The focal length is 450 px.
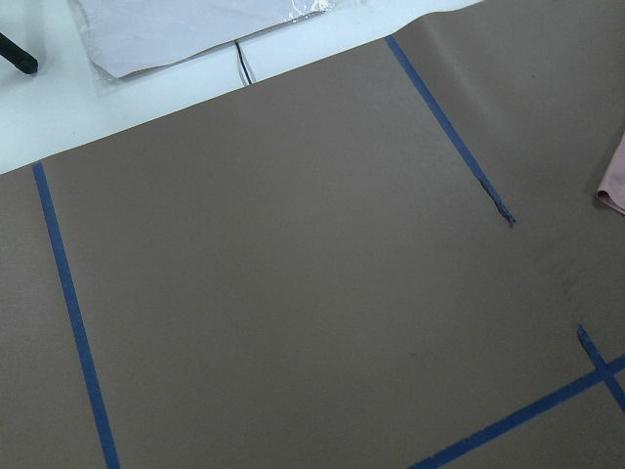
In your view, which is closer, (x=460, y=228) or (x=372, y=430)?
(x=372, y=430)

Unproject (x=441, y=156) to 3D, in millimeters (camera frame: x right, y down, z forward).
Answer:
(131, -82, 461)

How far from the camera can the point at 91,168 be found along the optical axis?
1.493 feet

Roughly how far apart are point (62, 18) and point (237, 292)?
53.4 cm

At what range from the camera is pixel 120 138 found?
468 mm

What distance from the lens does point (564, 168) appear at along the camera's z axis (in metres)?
0.46

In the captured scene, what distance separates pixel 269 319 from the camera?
0.40 m

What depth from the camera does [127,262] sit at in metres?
0.42

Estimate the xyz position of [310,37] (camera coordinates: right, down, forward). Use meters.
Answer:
(-0.004, -0.285, 0.648)

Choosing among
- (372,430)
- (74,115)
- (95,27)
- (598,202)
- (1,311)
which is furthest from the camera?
(95,27)

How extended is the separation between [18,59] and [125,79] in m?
0.14

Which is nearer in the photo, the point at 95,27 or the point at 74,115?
the point at 74,115

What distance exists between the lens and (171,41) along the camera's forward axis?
64.1 cm

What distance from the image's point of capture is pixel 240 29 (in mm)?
650

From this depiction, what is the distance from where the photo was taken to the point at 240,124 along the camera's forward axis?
47.4 cm

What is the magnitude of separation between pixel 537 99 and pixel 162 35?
501 millimetres

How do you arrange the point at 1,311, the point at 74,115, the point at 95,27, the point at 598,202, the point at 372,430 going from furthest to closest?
1. the point at 95,27
2. the point at 74,115
3. the point at 598,202
4. the point at 1,311
5. the point at 372,430

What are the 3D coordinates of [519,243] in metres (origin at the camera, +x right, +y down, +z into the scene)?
(0.194, 0.006, 0.428)

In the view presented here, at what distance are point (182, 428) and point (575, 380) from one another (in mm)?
331

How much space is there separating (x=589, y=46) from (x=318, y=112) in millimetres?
321

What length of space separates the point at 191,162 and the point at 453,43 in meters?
0.32

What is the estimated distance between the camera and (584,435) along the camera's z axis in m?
0.37

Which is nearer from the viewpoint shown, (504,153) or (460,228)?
(460,228)
